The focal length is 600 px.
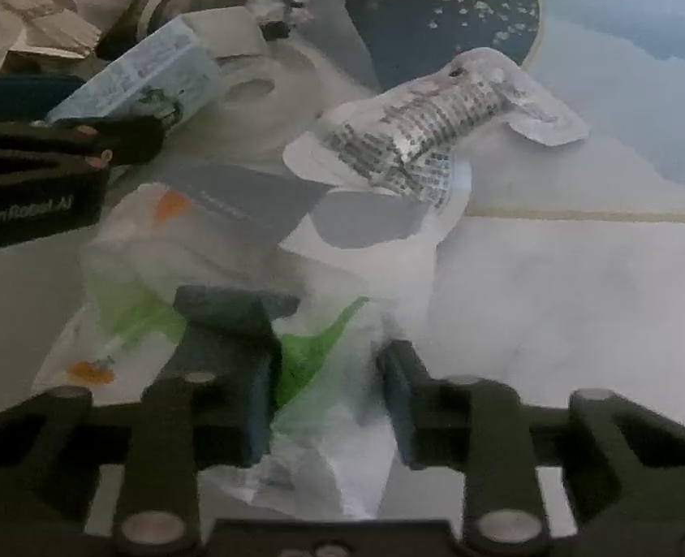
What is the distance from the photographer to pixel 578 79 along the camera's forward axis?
0.237m

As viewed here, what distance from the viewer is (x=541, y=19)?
26.3 cm

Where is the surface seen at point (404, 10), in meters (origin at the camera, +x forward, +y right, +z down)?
(0.277, 0.031, -0.131)

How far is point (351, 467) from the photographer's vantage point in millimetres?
136

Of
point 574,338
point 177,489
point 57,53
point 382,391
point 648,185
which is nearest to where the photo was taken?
point 177,489

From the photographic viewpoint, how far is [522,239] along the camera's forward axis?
0.199 meters

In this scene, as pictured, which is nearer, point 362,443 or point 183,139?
point 362,443

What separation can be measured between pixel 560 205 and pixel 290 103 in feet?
0.382

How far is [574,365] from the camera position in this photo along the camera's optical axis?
0.565 ft

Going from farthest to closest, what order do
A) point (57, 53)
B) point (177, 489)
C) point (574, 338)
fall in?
point (57, 53) > point (574, 338) > point (177, 489)

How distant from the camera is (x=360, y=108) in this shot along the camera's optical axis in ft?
0.729

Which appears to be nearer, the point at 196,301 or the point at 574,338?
the point at 196,301

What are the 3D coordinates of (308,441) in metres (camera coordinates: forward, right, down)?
(0.132, -0.008, 0.037)

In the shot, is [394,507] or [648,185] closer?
[394,507]

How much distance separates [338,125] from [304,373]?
0.382ft

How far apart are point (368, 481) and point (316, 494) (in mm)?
13

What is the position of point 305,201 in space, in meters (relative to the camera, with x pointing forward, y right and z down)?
(0.164, -0.010, -0.021)

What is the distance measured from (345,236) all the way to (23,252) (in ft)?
0.492

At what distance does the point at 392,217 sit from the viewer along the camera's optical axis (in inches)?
6.33

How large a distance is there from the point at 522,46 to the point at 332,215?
154 millimetres

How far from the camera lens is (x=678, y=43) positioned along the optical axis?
24.5 centimetres

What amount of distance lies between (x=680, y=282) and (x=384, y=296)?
11.0 centimetres

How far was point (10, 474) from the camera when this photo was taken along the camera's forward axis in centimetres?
6.4
